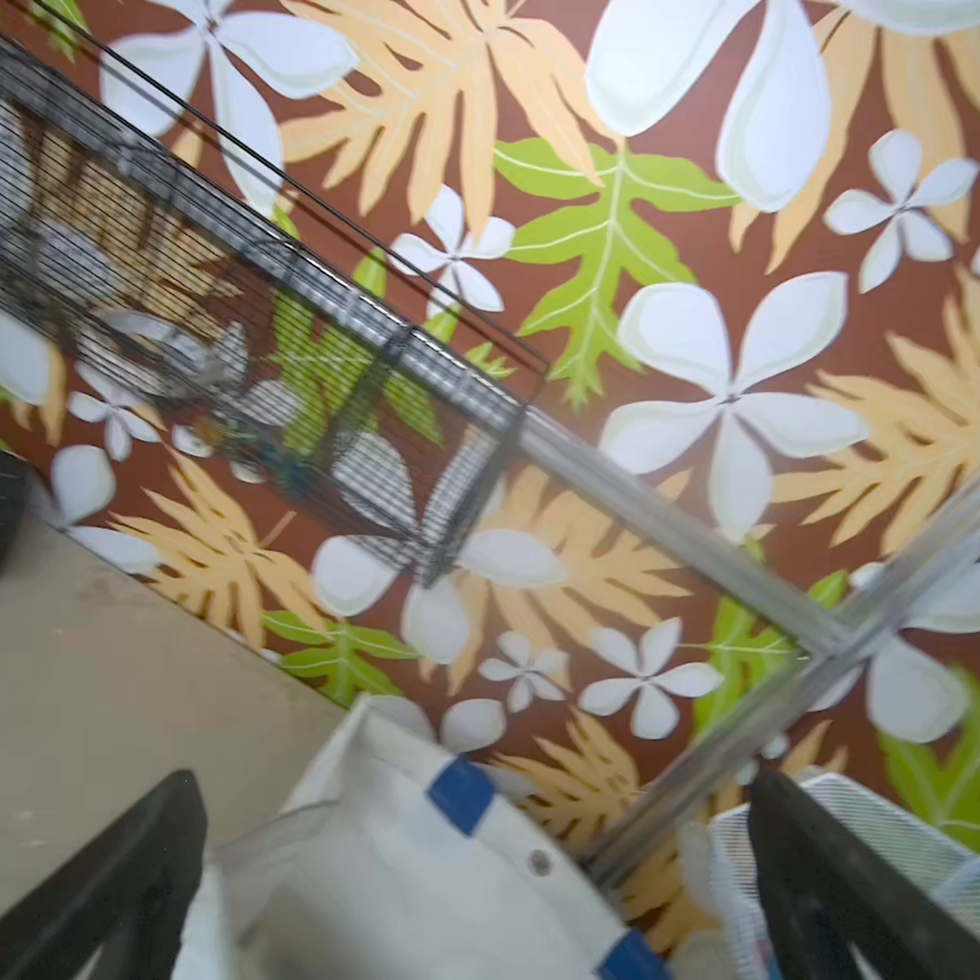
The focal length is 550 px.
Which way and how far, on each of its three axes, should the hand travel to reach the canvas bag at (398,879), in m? left by 0.052 m; down by 0.293 m; forward by 0.156 m
